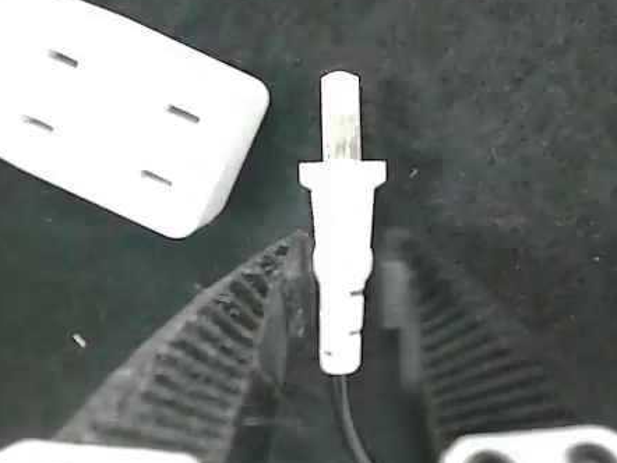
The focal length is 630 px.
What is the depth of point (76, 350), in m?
0.134
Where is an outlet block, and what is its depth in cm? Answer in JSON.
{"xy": [103, 103], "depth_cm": 10.6}
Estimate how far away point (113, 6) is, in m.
0.122
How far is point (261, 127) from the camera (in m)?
0.126
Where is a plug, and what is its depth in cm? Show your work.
Position in the image: (337, 251)
Edges: (342, 71), (342, 374)
Size in the image = 374 - 71 = 303 px
Physical size ~ 5.7 cm
Distance = focal length * physical size / size in the image = 630 * 5.7 / 303 = 11.9 cm
